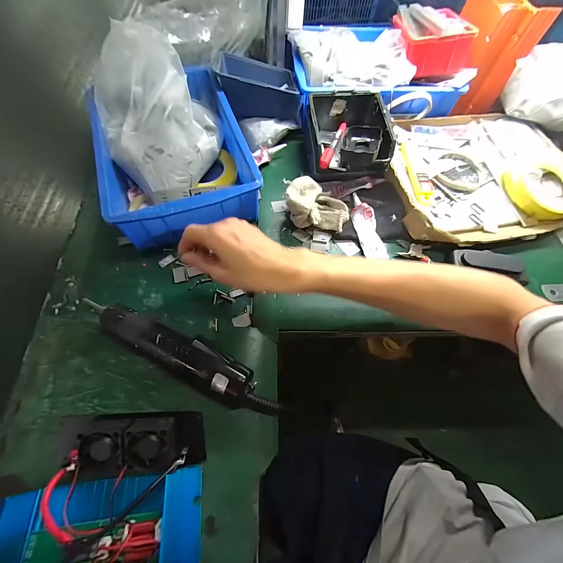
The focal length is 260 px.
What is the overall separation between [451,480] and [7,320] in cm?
75.3

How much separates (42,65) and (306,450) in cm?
165.5

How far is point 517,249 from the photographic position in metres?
0.413

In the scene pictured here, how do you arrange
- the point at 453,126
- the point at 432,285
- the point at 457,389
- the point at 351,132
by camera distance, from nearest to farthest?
the point at 432,285
the point at 351,132
the point at 453,126
the point at 457,389

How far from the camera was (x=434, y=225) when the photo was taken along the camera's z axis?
0.404 metres

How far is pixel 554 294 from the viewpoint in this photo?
0.378m

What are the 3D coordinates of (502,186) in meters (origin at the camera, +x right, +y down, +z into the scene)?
(0.365, -0.157, 0.434)

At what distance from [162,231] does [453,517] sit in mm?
523

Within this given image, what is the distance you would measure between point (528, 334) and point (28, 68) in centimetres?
166.7

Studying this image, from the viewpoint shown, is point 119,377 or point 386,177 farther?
point 386,177

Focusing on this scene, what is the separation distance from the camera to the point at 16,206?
0.416m

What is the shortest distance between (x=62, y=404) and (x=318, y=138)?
46.9cm

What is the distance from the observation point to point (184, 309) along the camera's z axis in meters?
0.357

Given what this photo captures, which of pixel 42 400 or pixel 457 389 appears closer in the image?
pixel 42 400

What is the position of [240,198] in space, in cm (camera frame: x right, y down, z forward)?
(-5.7, -11.4, 36.4)

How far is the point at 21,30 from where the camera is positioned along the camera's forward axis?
972 mm

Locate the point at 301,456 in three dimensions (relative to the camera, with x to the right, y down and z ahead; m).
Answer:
(0.035, 0.308, 0.464)

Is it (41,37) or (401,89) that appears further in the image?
(41,37)

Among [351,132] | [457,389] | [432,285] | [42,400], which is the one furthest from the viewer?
[457,389]

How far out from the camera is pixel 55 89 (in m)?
1.131

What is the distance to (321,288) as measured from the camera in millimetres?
269

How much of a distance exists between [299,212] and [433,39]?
0.336 metres

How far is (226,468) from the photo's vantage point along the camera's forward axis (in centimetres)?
29.1
